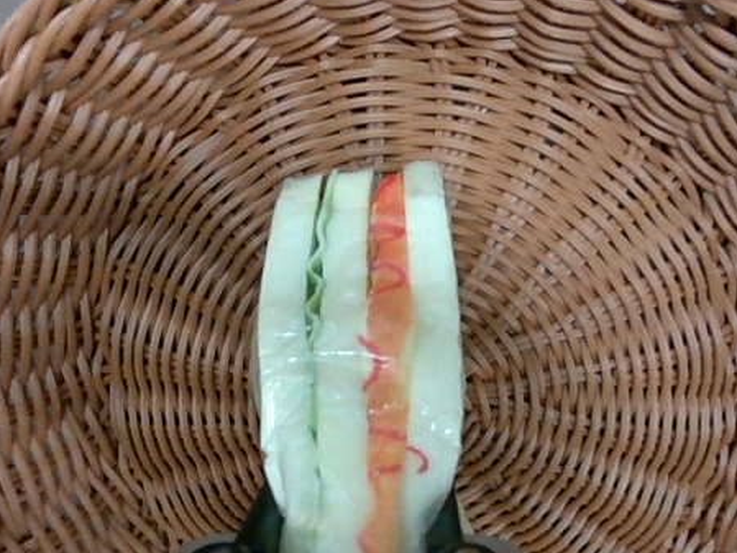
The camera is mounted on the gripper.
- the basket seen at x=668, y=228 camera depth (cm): 19.4
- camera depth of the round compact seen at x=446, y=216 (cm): No round compact visible.
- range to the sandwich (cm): 13.5
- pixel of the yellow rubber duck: Not in the image.
